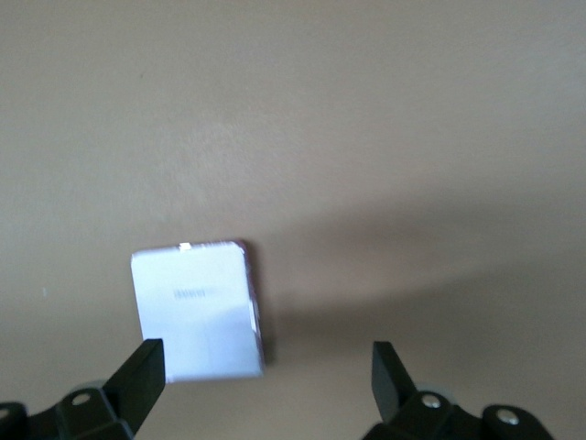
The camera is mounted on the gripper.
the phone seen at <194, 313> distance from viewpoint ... 22.3 centimeters
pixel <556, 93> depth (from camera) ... 21.1 centimeters
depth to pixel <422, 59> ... 21.6 centimeters
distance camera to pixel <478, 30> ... 21.2 centimeters
